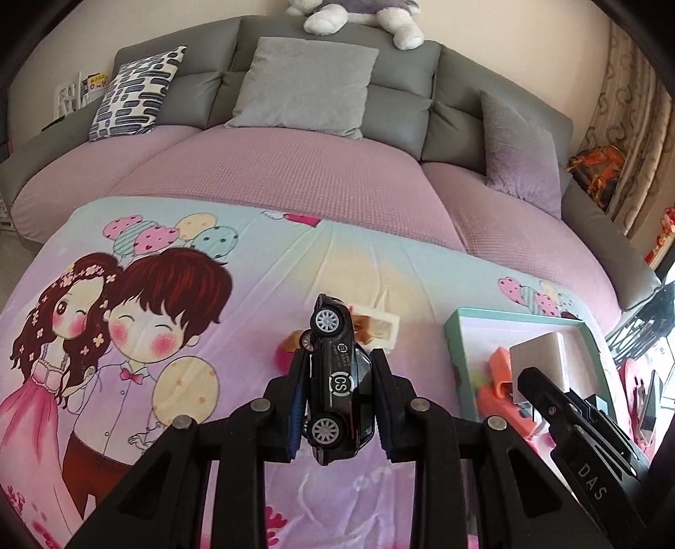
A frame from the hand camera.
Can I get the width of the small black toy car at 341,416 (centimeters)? approximately 2.4 cm
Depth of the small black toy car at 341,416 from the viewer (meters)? approximately 0.087 m
